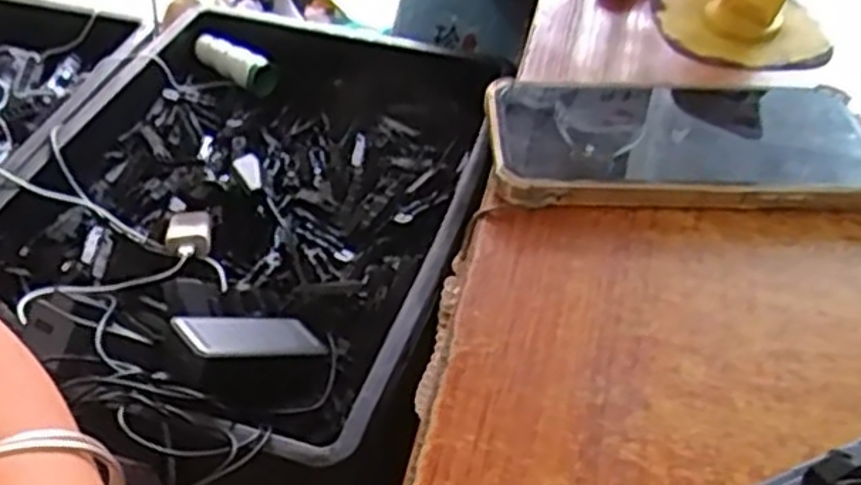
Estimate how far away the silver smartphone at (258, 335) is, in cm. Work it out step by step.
Opposite edges: (179, 337), (317, 338)
True size across the line of sight: about 11.0 cm
Size in pixels = sqrt((317 - 179)^2 + (338 - 337)^2) = 138 px
Focal length: about 880 px
Depth = focal length * true size / size in pixels = 880 * 11.0 / 138 = 70.1 cm
